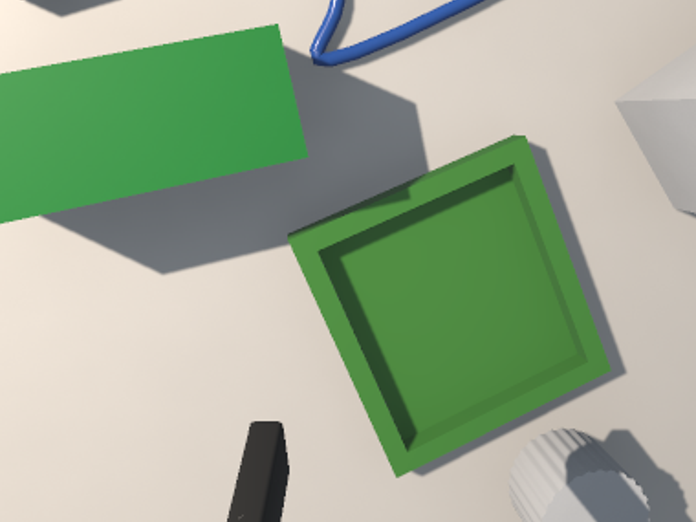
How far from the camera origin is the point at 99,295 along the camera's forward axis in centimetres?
23.5

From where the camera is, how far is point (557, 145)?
0.24m

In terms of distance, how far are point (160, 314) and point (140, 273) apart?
1.5 centimetres

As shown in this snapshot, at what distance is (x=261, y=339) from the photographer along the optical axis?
9.61 inches

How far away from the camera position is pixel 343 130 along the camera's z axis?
9.12 inches

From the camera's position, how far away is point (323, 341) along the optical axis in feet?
0.81

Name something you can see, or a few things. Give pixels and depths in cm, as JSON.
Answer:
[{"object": "tray", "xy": [453, 303], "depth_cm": 24.6}, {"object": "block", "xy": [108, 127], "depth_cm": 17.8}]

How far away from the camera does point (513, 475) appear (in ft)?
0.86

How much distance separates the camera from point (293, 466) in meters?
0.26

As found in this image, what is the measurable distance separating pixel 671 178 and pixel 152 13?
188 mm

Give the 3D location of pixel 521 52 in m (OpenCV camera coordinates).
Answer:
(0.062, -0.074, 0.232)

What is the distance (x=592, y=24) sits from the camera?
0.764 ft

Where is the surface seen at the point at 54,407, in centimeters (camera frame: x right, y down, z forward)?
(-9.7, 4.8, 24.1)
